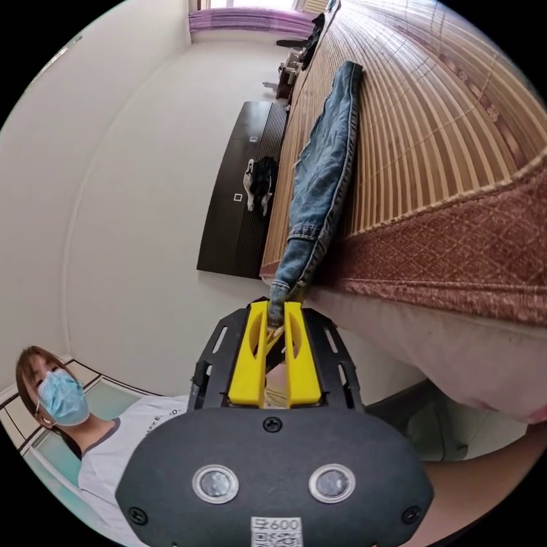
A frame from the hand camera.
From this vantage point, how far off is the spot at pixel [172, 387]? It's roughly 222.3 cm from the lens.
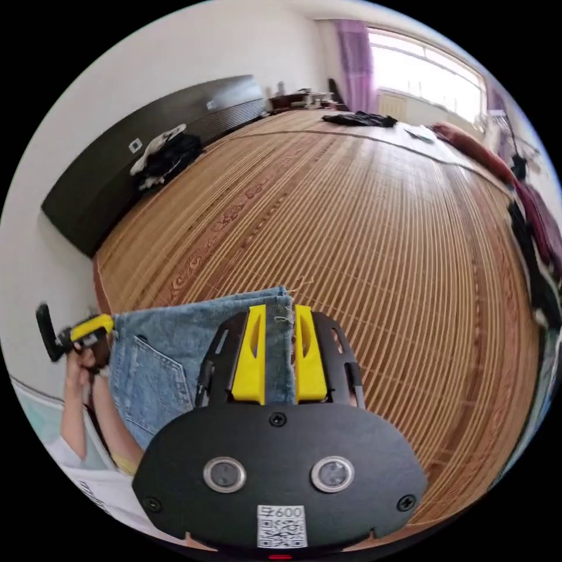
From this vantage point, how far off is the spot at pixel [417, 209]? It's roughly 33.1 cm from the lens.
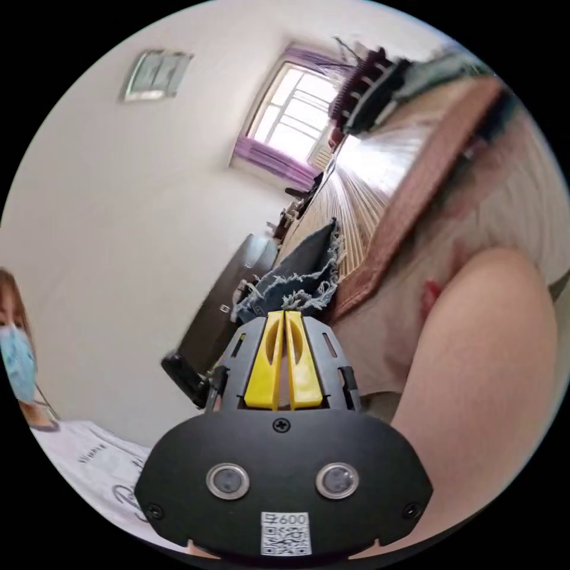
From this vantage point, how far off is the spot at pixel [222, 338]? It's roughly 216.2 cm from the lens.
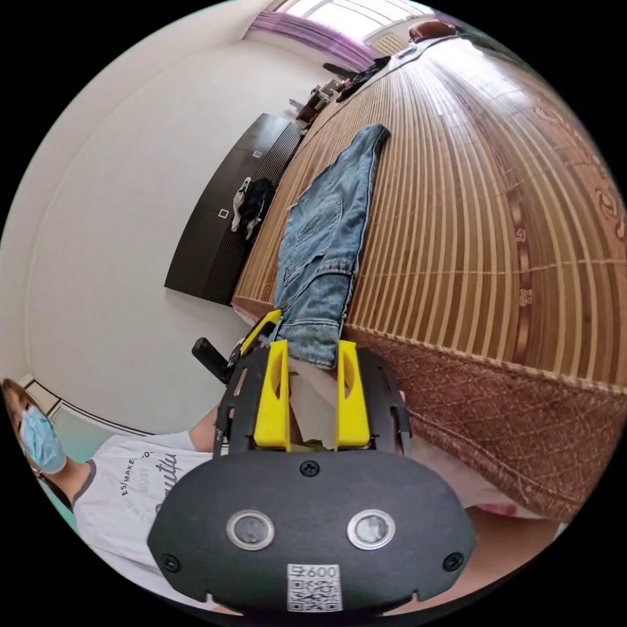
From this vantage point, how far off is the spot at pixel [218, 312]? It's roughly 205.8 cm from the lens.
